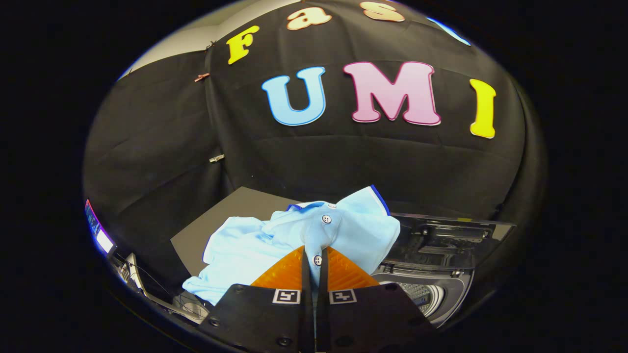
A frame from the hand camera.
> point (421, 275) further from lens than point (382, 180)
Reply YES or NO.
NO.
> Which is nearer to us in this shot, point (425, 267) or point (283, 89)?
Point (425, 267).
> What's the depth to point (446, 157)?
Roughly 0.524 m.
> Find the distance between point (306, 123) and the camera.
Roughly 0.703 m.
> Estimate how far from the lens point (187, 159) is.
Roughly 0.754 m.
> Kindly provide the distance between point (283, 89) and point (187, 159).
Roughly 0.745 m.
